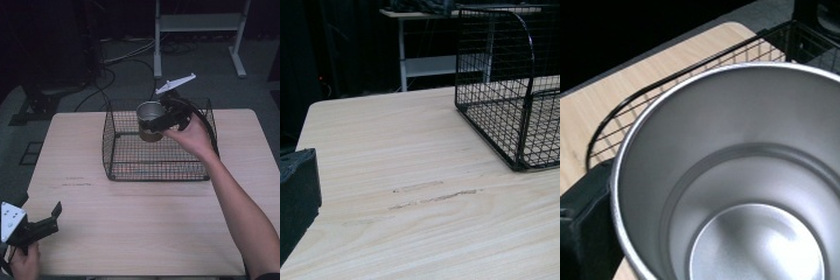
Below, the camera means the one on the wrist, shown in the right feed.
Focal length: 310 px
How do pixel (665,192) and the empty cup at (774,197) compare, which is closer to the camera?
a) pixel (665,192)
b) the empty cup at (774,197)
a

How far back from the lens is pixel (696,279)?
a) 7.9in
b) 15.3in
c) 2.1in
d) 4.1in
d

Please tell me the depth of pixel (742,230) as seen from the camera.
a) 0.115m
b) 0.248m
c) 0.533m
a

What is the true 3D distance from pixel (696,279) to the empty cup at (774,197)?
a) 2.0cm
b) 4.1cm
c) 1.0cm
b

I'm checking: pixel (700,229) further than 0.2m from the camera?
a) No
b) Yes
a

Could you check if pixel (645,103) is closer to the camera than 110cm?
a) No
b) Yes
b

